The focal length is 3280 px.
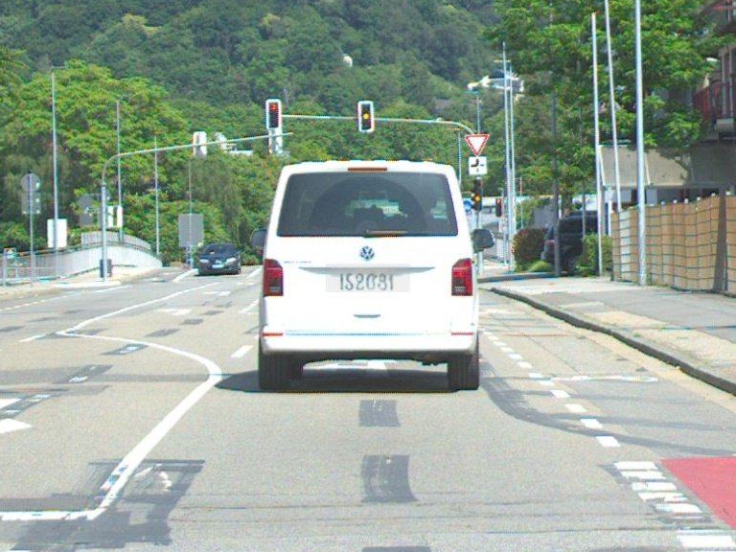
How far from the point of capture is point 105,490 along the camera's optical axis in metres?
18.4

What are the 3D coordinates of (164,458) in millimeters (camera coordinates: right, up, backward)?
(-1267, -1124, -20470)

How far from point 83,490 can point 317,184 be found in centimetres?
912

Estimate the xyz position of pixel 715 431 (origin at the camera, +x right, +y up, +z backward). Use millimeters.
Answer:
(2433, -1083, -22954)

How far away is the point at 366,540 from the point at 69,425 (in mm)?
8400

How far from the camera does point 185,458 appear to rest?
20.5 metres

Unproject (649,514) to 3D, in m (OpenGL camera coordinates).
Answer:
(1.44, -1.21, -16.77)

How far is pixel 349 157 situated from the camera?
27.3 metres

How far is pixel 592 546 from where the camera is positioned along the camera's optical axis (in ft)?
48.5

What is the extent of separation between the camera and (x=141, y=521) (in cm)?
1676

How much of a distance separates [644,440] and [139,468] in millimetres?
3997

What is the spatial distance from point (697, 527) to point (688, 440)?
6218mm

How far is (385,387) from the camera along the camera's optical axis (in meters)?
28.5

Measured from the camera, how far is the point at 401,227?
27.1 metres

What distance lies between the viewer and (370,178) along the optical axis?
2711cm

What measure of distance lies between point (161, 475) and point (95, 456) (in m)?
1.51

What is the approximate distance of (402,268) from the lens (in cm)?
2702

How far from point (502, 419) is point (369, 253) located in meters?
3.14
